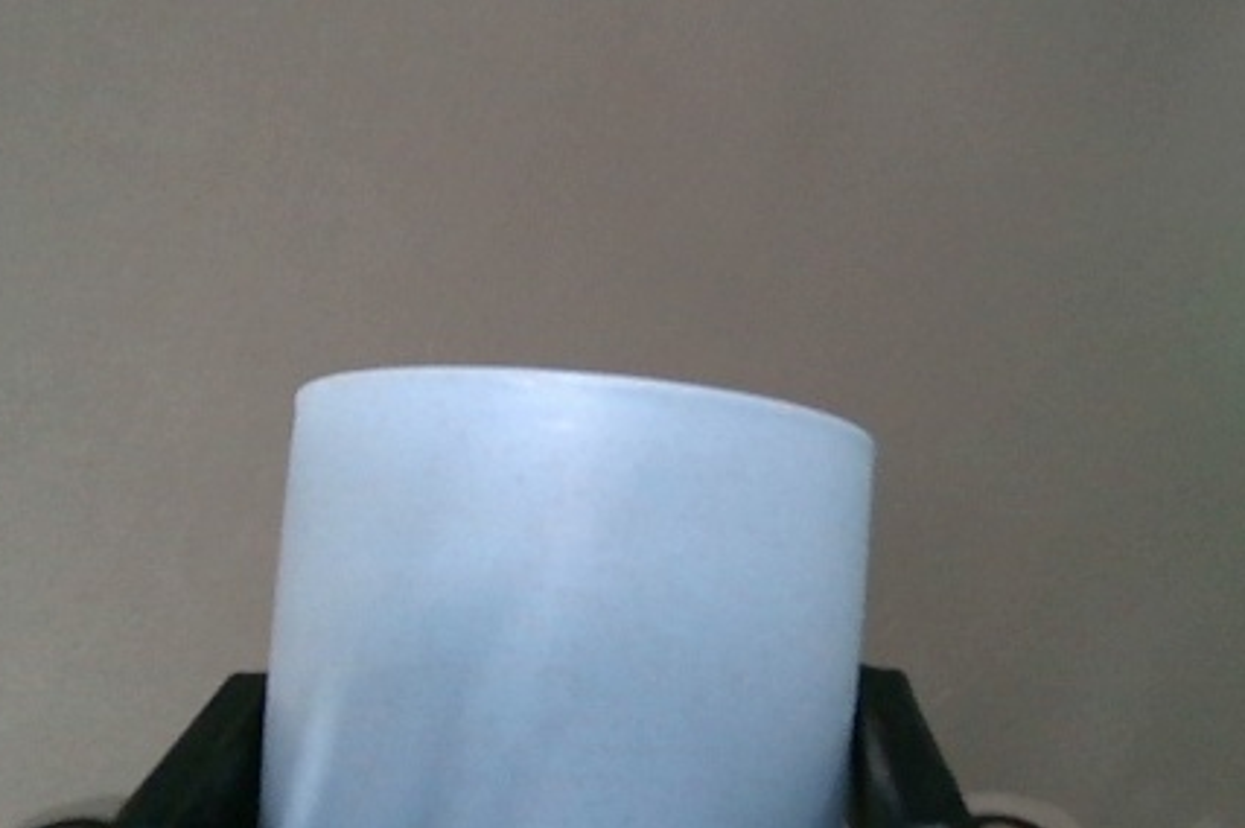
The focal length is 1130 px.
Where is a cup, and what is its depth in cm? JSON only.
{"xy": [567, 613], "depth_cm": 10.9}
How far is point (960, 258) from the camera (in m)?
0.537
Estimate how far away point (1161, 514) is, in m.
0.567
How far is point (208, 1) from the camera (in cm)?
49.4
